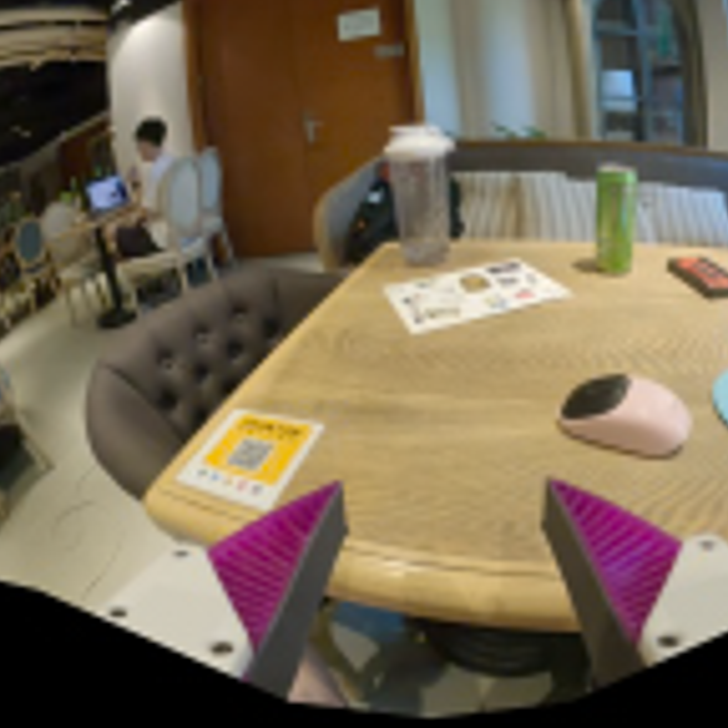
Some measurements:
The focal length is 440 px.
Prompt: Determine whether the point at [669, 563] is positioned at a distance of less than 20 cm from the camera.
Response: Yes

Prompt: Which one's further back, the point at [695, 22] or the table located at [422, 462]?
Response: The point at [695, 22]

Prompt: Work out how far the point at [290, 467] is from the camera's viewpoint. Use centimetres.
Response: 33.8 cm

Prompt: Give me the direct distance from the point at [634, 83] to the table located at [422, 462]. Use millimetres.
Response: 2784 mm

